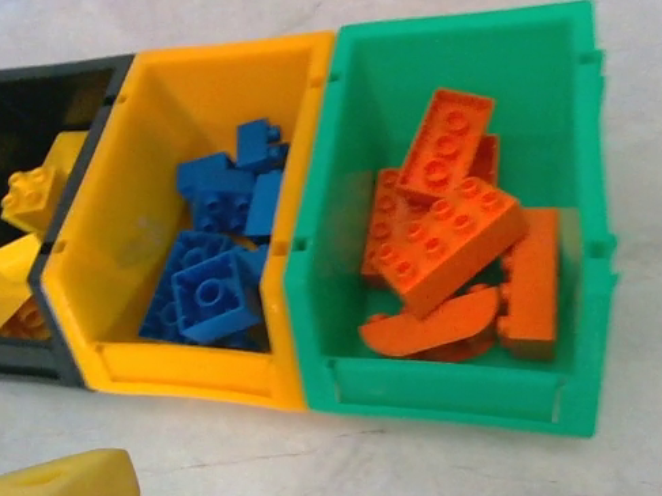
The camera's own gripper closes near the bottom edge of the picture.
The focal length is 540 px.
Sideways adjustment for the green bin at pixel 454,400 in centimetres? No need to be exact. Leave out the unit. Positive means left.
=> -2
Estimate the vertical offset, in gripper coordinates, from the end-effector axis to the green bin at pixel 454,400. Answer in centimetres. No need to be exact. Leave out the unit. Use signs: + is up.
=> -7
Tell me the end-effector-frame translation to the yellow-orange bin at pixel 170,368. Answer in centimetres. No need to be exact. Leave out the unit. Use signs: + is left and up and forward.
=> [11, -8, 14]
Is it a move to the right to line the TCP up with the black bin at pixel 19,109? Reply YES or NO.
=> NO
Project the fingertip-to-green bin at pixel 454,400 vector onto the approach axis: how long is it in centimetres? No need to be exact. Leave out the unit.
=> 10
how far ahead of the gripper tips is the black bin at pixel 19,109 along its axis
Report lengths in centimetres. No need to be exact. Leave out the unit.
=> 28
